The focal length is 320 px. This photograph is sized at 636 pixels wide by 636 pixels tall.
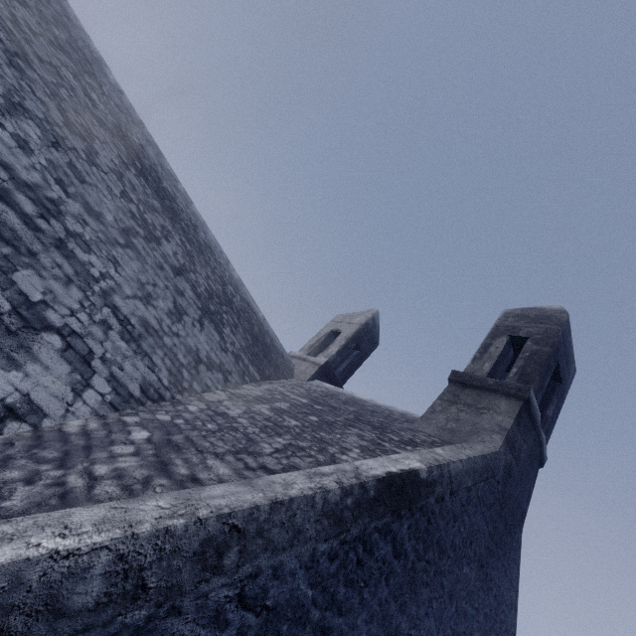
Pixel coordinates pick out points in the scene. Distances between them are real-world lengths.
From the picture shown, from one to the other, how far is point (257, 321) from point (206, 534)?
7281 mm

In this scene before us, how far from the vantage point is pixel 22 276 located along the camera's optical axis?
327 cm

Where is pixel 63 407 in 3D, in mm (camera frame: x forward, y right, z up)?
(3133, -2511, -886)

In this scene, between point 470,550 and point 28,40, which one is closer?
point 470,550

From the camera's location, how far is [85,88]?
580 centimetres

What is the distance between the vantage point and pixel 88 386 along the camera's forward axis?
11.4 ft

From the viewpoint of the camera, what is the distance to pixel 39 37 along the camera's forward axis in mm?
5160

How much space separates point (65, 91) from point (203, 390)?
17.5 feet

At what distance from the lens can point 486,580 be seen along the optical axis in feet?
14.4

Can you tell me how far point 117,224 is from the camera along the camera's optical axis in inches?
194

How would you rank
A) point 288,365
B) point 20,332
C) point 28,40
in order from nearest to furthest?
point 20,332 → point 28,40 → point 288,365

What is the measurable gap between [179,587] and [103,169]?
19.6ft

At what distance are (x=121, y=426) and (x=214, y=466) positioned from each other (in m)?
1.23

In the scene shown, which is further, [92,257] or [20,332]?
[92,257]

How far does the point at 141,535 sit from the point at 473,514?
3940mm

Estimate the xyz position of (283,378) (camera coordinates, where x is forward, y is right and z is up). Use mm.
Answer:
(8805, -949, -1665)

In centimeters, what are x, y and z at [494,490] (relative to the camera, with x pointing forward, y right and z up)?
(433, 240, -235)

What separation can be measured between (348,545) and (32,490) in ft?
6.99

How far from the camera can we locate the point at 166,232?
6.26 metres

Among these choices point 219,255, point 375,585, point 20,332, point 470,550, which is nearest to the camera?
point 375,585

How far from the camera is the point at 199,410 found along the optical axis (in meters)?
4.25

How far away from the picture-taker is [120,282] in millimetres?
4508

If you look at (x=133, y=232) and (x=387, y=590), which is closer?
(x=387, y=590)
